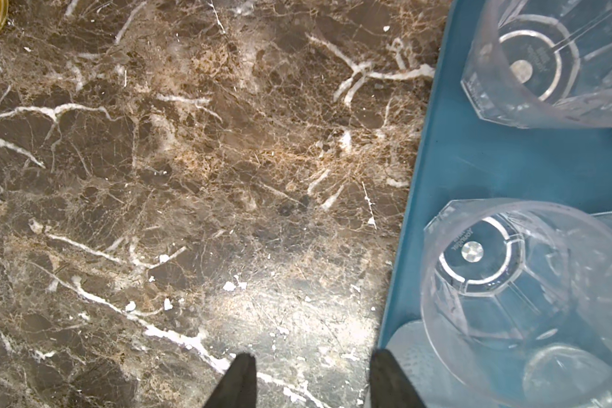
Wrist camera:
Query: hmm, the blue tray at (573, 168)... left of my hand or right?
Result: right
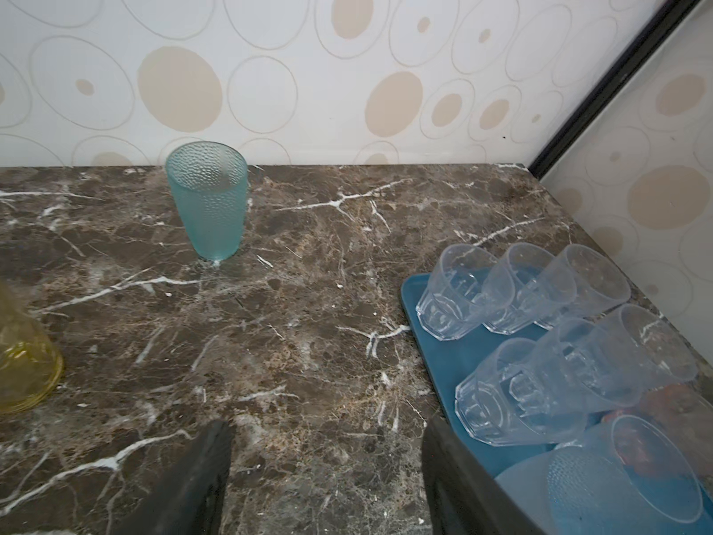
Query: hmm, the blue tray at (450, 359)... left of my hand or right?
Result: right
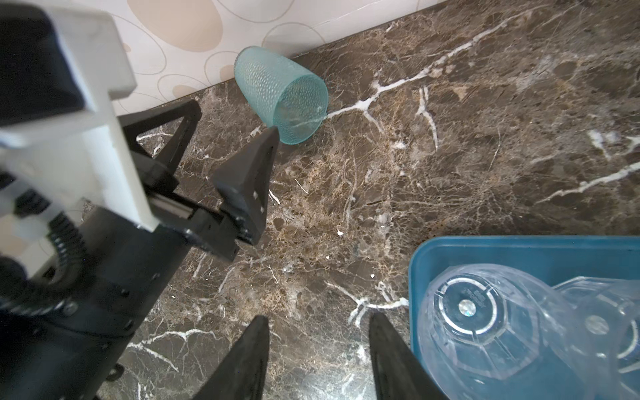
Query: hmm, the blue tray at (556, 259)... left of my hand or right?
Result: right
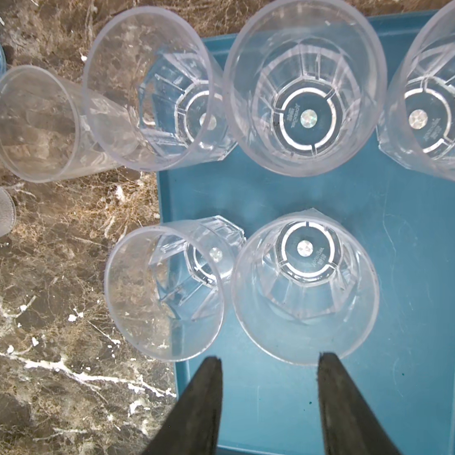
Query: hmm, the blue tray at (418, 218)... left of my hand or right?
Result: right
